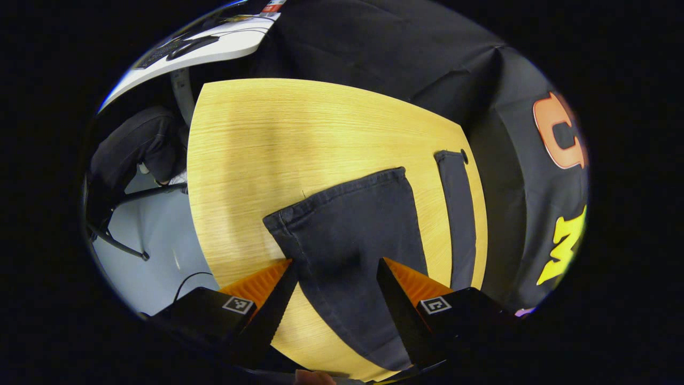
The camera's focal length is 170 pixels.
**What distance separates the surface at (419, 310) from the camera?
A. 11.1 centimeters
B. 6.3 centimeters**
B. 6.3 centimeters

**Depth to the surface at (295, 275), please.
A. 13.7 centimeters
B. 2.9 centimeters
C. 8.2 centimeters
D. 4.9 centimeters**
A. 13.7 centimeters

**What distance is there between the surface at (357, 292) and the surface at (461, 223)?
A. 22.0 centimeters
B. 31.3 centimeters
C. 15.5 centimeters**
B. 31.3 centimeters

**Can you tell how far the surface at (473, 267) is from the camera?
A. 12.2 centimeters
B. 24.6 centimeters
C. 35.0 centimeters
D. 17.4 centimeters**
C. 35.0 centimeters

